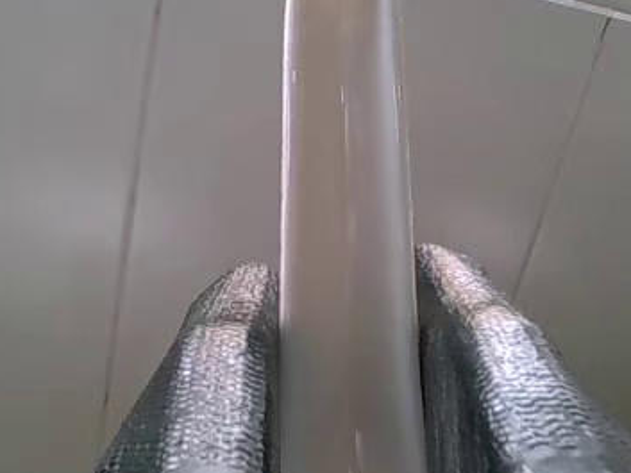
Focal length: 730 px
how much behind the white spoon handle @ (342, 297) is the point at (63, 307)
roughly 19.9 cm
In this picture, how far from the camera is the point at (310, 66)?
roughly 9.8 cm
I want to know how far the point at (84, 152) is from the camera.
roughly 26.1 cm
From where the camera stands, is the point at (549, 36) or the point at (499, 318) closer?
the point at (499, 318)
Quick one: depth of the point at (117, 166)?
roughly 26.8 cm
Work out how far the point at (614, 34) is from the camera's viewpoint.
roughly 33.5 cm
